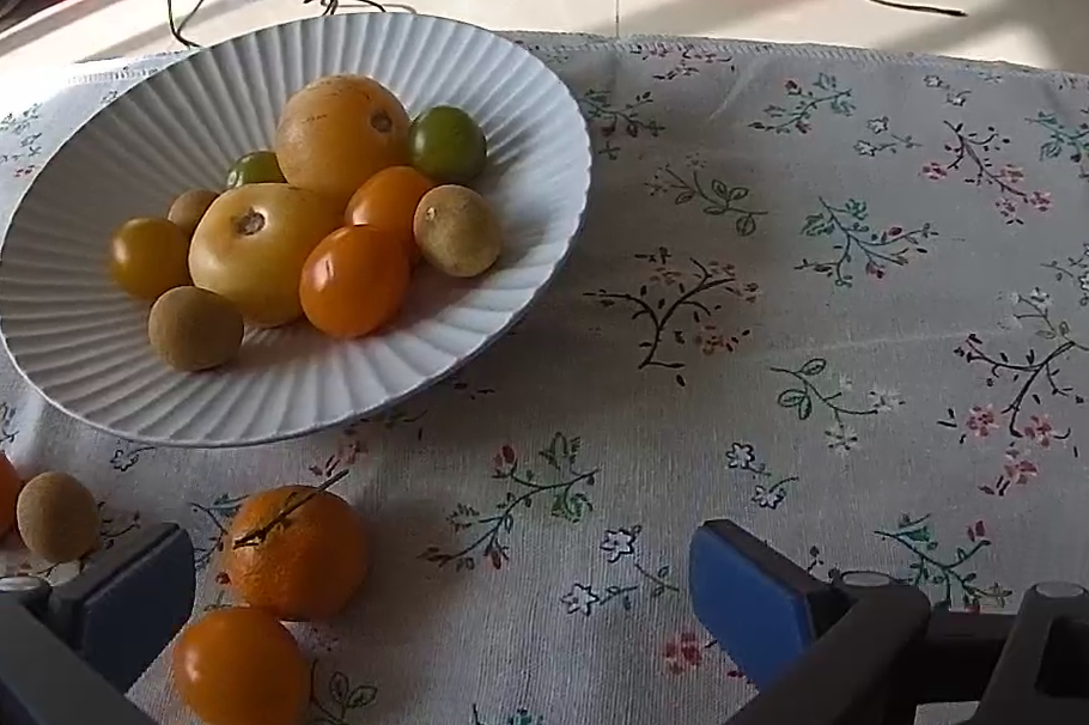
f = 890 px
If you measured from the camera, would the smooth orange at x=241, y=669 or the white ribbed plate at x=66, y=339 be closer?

the smooth orange

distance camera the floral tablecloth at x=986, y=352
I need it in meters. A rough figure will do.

0.24 meters

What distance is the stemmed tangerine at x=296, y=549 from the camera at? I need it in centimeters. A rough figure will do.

21 centimeters

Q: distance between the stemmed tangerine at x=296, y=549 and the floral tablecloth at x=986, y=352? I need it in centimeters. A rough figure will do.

21 centimeters

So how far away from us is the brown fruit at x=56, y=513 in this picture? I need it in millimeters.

237 millimeters

